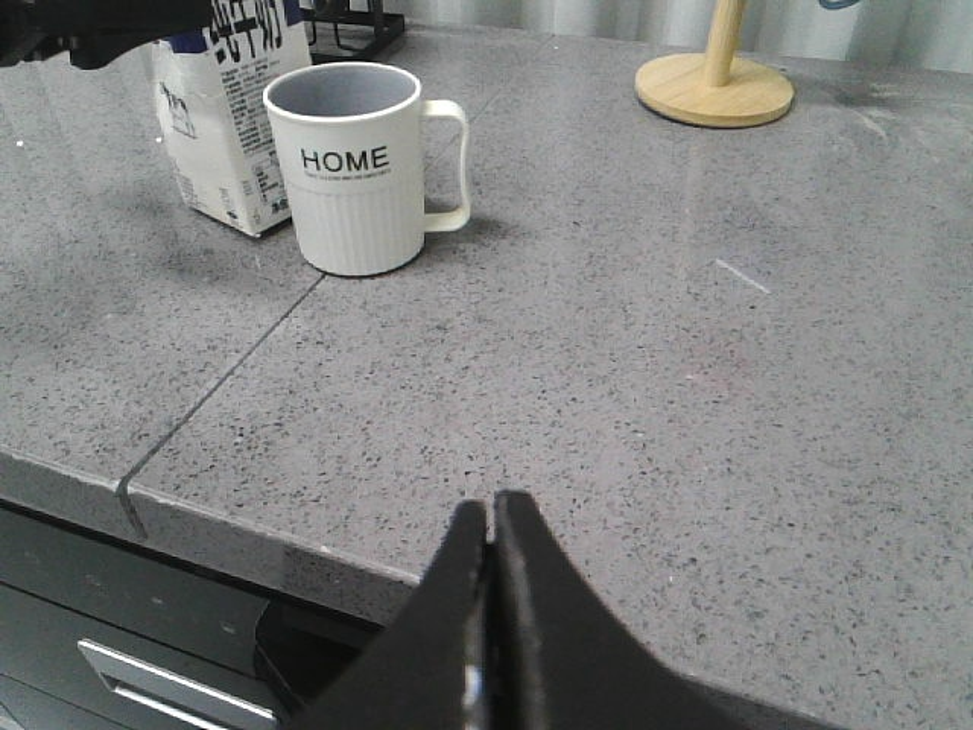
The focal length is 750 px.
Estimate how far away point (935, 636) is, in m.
0.259
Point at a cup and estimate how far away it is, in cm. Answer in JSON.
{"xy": [345, 120], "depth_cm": 36.8}
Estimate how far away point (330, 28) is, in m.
0.777
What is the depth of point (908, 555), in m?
0.285
